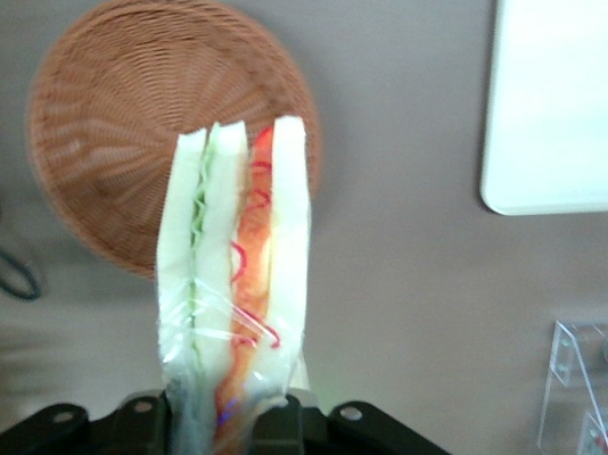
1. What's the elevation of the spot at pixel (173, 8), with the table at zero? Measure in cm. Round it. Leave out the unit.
6
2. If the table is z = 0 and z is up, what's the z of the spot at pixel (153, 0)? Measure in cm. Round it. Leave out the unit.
5
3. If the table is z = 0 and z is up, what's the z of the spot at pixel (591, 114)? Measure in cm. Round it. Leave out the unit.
0
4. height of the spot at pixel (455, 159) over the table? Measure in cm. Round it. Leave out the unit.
0
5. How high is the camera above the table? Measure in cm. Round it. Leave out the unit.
49
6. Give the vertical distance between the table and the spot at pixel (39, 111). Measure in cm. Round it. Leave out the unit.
5
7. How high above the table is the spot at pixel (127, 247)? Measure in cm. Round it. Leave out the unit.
4
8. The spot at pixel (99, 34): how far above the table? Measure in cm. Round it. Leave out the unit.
4
